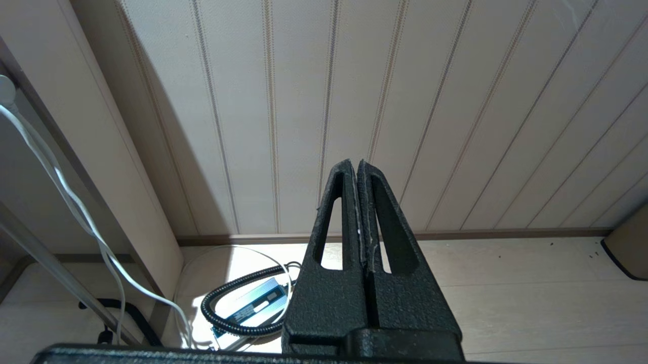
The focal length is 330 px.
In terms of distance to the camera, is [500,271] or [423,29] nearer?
[423,29]

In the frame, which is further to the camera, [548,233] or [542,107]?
[548,233]

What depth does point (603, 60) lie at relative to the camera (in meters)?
0.729

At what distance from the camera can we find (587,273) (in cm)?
119.4

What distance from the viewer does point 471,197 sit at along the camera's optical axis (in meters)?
1.063

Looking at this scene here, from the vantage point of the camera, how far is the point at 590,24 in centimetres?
66.4

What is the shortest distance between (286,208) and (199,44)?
21.42 inches

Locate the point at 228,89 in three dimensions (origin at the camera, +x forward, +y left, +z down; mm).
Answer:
(722, 213, -210)

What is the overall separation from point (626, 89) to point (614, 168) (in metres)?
0.336

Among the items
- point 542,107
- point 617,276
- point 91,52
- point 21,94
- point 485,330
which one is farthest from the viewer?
point 617,276

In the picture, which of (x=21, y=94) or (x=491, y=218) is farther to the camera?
(x=491, y=218)

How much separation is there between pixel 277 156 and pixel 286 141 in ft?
0.200

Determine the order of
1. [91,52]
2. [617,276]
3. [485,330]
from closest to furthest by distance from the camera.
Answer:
1. [91,52]
2. [485,330]
3. [617,276]

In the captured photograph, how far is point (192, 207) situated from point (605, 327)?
4.590 feet

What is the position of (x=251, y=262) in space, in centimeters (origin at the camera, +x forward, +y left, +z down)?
(109.0, 24.3, 26.3)

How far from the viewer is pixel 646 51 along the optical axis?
0.723 meters

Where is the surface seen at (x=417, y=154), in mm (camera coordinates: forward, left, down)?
(908, -262, -81)

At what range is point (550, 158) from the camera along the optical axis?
0.954m

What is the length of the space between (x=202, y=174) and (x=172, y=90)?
264 millimetres

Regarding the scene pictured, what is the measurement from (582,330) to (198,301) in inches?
48.27

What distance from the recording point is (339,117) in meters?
0.799

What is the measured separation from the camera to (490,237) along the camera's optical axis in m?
1.233

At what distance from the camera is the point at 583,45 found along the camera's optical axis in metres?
0.699
